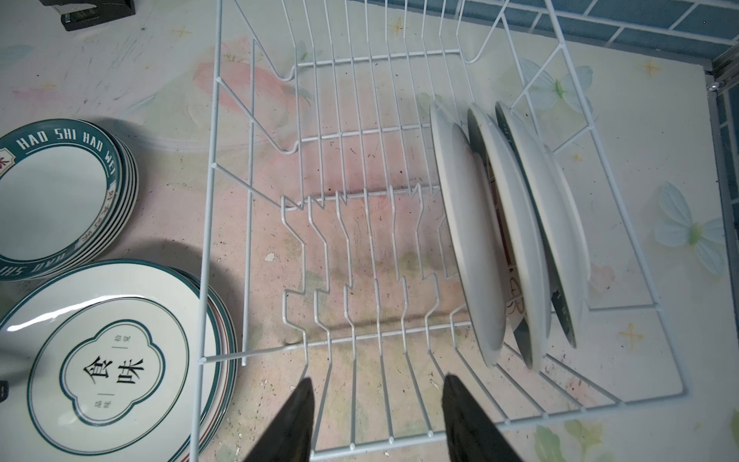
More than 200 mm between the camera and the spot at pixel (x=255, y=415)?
Yes.
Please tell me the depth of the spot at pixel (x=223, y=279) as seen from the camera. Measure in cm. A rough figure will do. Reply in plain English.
The range from the camera to the spot at pixel (x=223, y=279) is 30 cm.
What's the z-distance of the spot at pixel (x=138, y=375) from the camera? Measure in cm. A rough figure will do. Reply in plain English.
The distance between the lens and the spot at pixel (x=138, y=375) is 26 cm.
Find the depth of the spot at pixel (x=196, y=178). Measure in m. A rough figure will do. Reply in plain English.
The spot at pixel (x=196, y=178) lies at roughly 0.34 m from the camera.
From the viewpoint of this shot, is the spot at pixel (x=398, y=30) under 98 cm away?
Yes.
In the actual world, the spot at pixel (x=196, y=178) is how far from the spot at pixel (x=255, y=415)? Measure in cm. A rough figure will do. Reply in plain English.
The real-world distance between the spot at pixel (x=196, y=178) and the spot at pixel (x=255, y=415) is approximately 28 cm.
